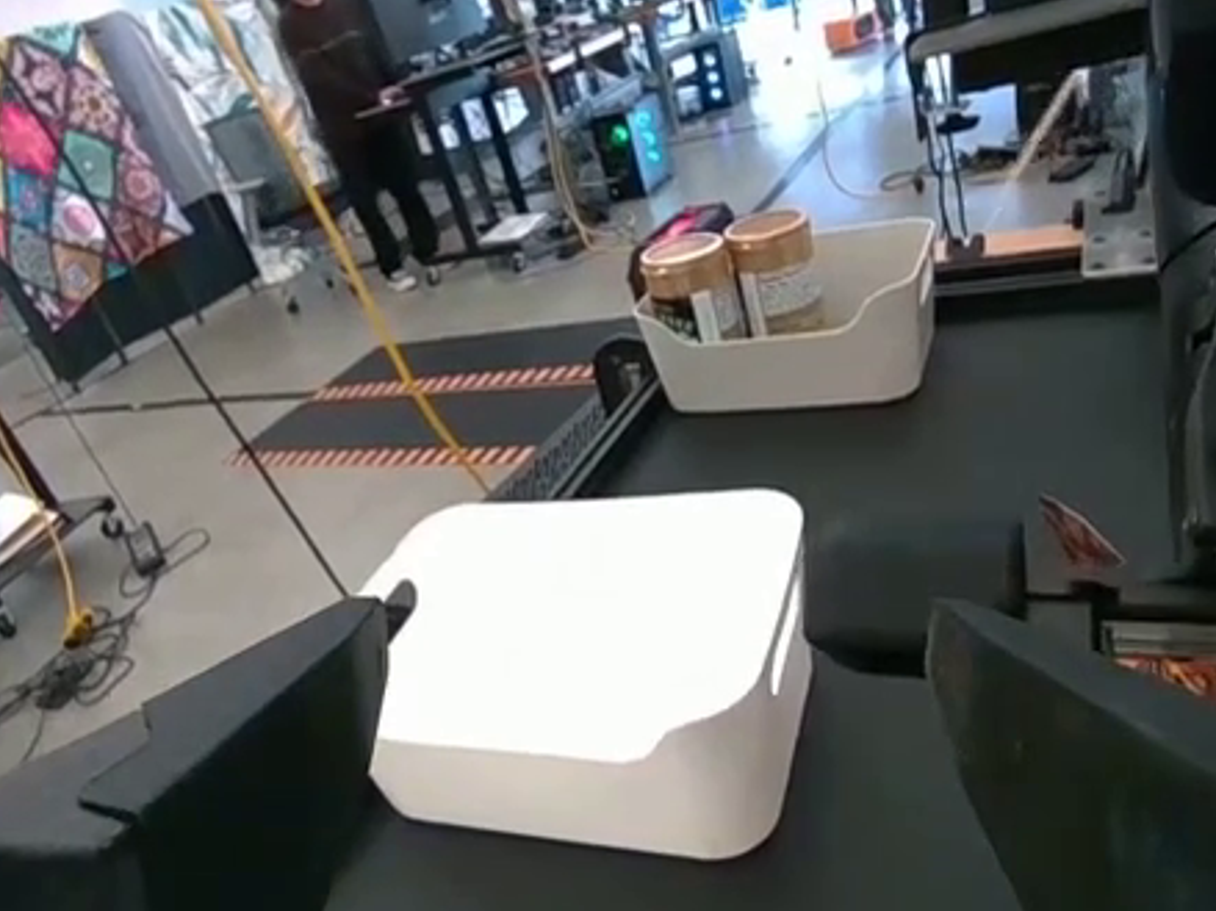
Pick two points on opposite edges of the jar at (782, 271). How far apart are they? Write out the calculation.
True span ≈ 4.5 cm
Opposite edges: (742, 279), (810, 267)
Span in the image = sqrt((810 - 742)^2 + (279 - 267)^2) = 69 px
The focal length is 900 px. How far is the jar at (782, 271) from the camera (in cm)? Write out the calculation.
Depth = focal length * true span / span in the image = 900 * 4.5 / 69 = 58.7 cm
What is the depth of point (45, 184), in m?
4.430
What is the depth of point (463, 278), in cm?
447.7
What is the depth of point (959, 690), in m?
0.100
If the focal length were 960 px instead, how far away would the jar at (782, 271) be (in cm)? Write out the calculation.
Depth = focal length * true span / span in the image = 960 * 4.5 / 69 = 62.6 cm
